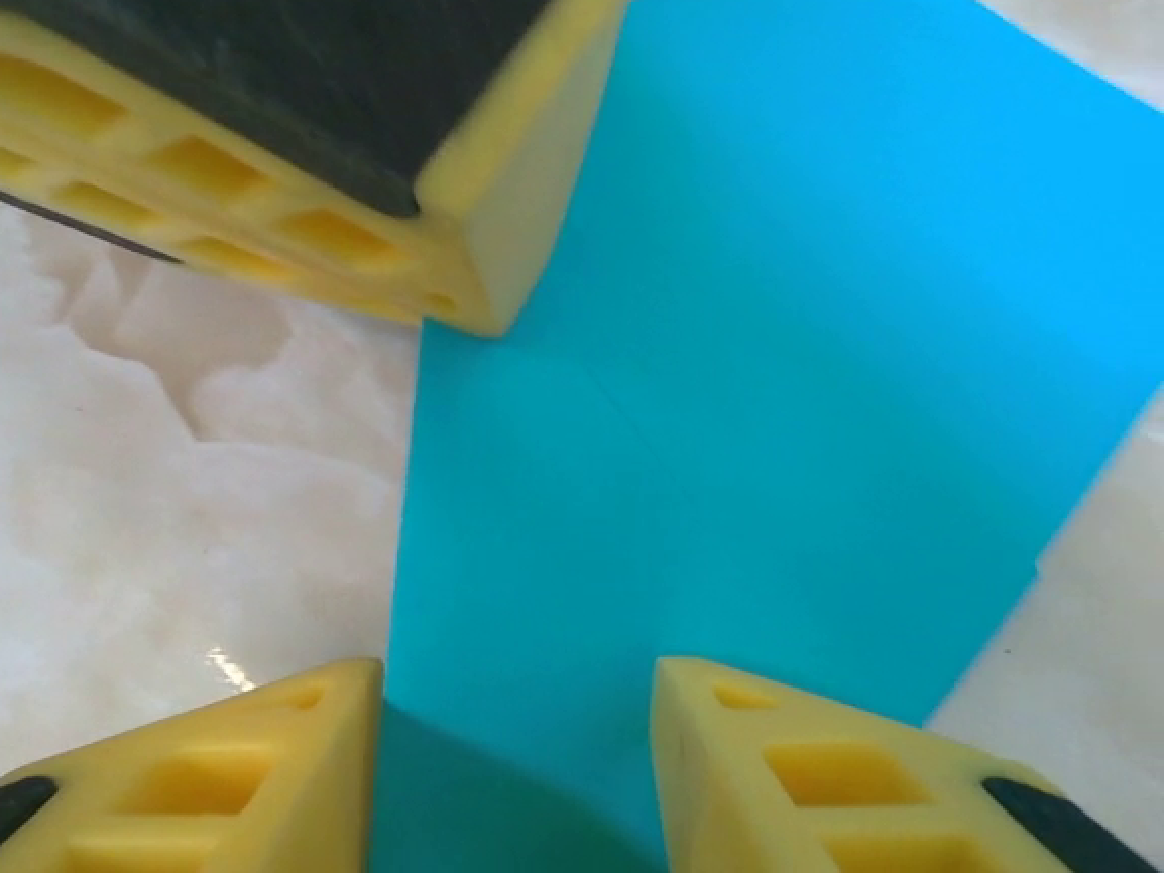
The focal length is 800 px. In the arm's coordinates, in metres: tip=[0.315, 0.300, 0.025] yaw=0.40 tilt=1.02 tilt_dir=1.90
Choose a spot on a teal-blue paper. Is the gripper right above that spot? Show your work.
Teal-blue paper: pixel (834, 347)
Where the gripper would land: (511, 721)
Gap right in the picture ~ 0.053 m
Gap up in the picture ~ 0.059 m
Picture right, in the arm's axes = (cos(yaw), sin(yaw)) = (cos(0.40), sin(0.40)) = (0.921, 0.389)
Picture up, in the arm's axes = (-sin(yaw), cos(yaw)) = (-0.389, 0.921)
Move = gap right * picture right + gap up * picture up = 0.053 * (0.921, 0.389) + 0.059 * (-0.389, 0.921) = (0.026, 0.075) m
Target = tip + move = (0.315, 0.300) + (0.026, 0.075) = (0.341, 0.375) m
Length of the move = sqrt(0.026**2 + 0.075**2) = 0.079 m
Lined up (within 0.02 m)? 0.079 >= 0.02, so no
